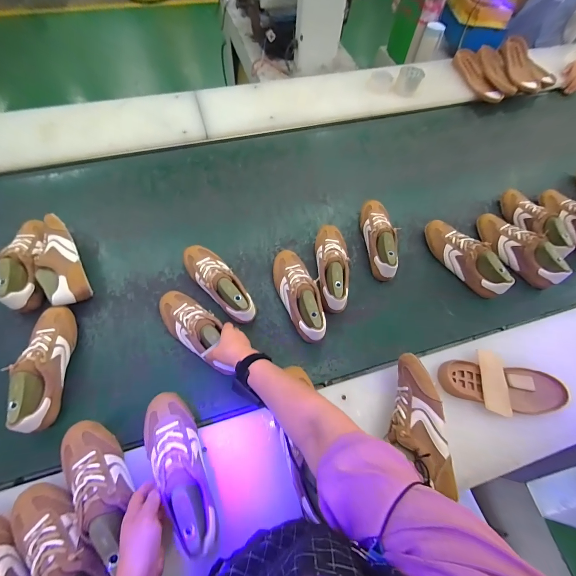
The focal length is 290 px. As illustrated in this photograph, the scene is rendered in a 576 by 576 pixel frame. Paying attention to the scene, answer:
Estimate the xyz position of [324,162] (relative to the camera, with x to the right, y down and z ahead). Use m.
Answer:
(0.127, -0.445, 1.009)

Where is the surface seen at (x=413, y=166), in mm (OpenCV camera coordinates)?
(434, -419, 984)

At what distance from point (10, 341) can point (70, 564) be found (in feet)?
1.648

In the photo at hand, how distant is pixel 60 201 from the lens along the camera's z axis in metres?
0.840

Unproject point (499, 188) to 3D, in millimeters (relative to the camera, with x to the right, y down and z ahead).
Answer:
(787, -371, 1060)

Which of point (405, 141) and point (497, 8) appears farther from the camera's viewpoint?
point (497, 8)

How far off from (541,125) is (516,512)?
140.9cm

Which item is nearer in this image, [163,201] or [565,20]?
[163,201]

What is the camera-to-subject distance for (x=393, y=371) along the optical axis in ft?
1.969

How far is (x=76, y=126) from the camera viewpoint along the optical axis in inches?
36.97

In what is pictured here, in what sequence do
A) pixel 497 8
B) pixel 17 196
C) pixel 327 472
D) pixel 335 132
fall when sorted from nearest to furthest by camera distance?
pixel 327 472 → pixel 17 196 → pixel 335 132 → pixel 497 8

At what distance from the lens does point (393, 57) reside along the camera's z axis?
1.496m

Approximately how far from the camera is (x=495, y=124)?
1195mm

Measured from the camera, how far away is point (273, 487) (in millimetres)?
526

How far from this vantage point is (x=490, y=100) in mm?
1154

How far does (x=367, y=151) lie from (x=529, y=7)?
147.4 centimetres

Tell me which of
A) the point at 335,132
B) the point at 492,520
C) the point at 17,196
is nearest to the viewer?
the point at 492,520

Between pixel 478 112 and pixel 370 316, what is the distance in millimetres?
1099

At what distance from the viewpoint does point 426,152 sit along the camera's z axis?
103.5 centimetres

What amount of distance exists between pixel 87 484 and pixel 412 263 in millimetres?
871

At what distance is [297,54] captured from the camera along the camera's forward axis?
3.649 ft

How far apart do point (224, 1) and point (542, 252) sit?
6.307ft

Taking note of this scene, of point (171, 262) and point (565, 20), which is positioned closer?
point (171, 262)
